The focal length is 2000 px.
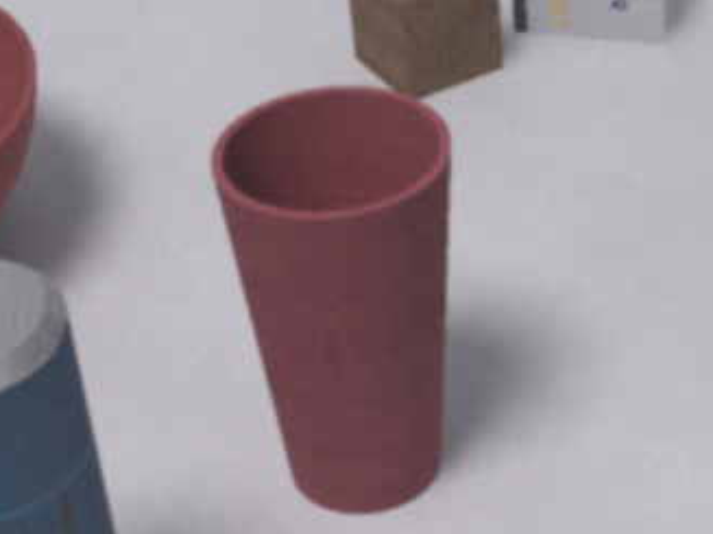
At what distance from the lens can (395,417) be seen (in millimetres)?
564

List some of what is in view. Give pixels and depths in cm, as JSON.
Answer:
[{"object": "cup", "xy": [345, 284], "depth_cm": 52.7}]

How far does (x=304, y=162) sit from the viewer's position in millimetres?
572

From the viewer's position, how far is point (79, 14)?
0.850 metres

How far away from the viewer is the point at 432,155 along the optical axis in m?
0.551

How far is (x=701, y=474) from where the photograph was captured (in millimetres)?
588
